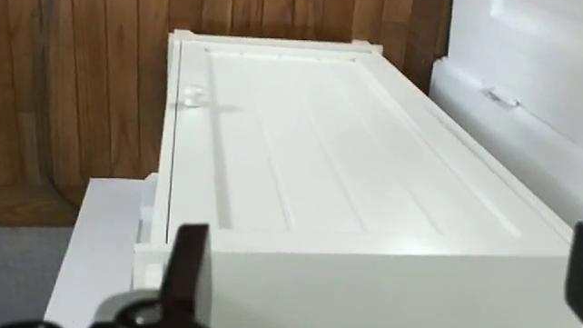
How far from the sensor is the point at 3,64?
125.6 centimetres

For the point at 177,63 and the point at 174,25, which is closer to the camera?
the point at 177,63

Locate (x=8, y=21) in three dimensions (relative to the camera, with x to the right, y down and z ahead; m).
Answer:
(-0.528, -0.266, 1.226)

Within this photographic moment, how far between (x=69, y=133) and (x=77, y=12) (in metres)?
0.244

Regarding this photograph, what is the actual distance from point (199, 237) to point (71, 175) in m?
1.292

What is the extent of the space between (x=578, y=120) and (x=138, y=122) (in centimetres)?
82.0

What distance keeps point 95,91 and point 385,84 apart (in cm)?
58.4

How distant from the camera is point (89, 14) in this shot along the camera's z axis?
4.082ft

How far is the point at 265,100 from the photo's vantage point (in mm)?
935

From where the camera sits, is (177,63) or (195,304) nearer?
(195,304)

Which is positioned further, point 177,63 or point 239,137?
point 177,63

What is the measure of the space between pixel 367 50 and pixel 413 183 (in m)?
0.615

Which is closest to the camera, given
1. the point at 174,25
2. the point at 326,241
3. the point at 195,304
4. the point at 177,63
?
the point at 195,304

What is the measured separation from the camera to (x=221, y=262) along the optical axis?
502 millimetres

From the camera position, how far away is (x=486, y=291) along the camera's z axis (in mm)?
545

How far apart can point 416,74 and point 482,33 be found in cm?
21.2

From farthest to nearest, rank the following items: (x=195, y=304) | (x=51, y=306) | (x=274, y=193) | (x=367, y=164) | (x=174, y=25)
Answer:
(x=174, y=25) → (x=51, y=306) → (x=367, y=164) → (x=274, y=193) → (x=195, y=304)

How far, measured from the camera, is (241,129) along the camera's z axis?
31.88 inches

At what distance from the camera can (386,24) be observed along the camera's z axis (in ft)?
4.449

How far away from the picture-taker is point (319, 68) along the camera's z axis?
1.136 metres

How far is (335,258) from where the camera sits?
1.686 feet

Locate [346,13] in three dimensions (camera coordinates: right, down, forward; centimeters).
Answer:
(10.8, -29.9, 133.1)

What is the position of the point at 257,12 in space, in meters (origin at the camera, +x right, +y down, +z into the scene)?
(-0.067, -0.295, 1.298)
